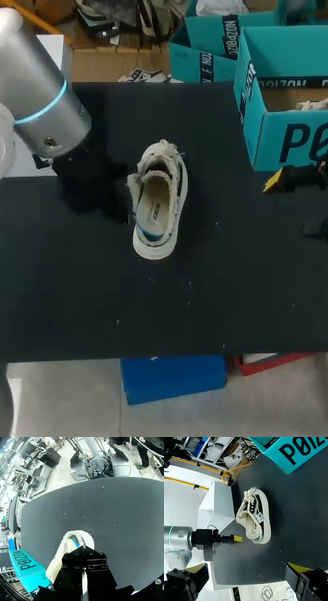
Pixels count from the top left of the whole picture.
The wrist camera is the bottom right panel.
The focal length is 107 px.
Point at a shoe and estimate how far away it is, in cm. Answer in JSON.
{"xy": [255, 516], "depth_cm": 39.2}
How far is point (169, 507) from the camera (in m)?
1.45
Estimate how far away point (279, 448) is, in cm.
26.4
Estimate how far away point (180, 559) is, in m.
0.34
